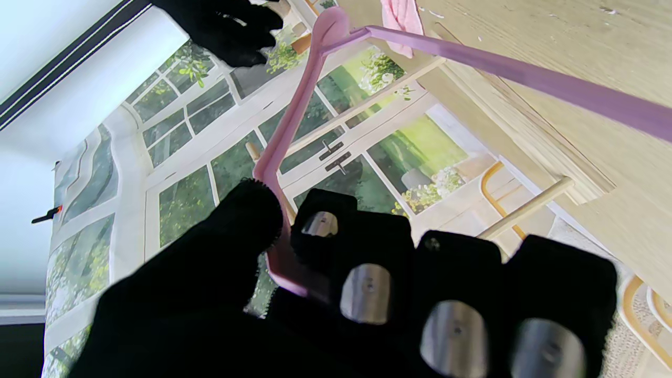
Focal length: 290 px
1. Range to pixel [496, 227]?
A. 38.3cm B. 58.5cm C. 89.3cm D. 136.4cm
A
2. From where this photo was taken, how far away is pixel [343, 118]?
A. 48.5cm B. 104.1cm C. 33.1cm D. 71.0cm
A
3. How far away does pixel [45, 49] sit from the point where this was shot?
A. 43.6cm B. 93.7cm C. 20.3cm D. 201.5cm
B
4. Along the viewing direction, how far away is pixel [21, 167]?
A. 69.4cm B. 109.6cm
B
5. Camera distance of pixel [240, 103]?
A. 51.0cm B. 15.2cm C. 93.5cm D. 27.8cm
C
